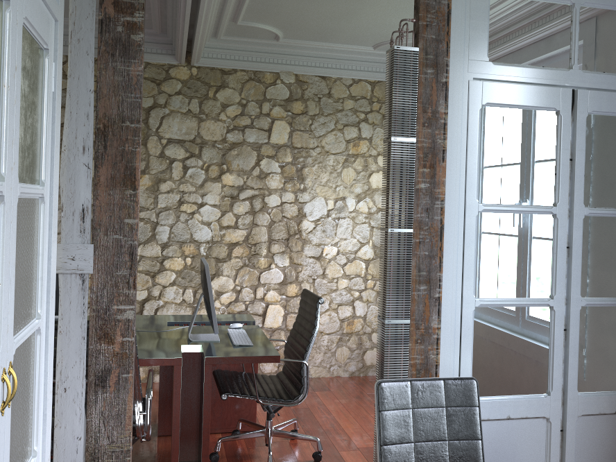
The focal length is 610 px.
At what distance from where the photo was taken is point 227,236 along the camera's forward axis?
548 cm

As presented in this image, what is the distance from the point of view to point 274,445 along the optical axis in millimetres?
4096

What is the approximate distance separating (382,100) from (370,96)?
0.42 feet

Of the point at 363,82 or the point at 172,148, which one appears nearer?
the point at 172,148

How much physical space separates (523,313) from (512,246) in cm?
32

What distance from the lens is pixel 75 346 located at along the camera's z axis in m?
2.51

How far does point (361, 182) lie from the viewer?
573cm

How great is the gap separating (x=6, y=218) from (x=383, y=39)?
13.5ft

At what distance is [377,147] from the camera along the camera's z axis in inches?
227

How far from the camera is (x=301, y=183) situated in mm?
5600

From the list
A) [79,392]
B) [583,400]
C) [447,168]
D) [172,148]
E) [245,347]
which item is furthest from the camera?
[172,148]

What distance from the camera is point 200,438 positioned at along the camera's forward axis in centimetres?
358

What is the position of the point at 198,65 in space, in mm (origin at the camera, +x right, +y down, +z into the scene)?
(-960, -1454, 5353)

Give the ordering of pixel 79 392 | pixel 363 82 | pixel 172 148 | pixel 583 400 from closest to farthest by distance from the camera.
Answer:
pixel 79 392 < pixel 583 400 < pixel 172 148 < pixel 363 82

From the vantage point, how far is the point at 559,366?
290 cm

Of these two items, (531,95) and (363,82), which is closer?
(531,95)

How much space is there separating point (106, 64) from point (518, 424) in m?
2.42

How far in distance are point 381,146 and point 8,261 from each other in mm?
4513

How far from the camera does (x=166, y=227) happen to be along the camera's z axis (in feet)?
17.6

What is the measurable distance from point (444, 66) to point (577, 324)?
1361mm

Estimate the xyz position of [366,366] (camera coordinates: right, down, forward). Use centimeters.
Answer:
(55, 128, 584)

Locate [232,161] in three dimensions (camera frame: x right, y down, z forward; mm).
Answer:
(-676, -622, 5454)
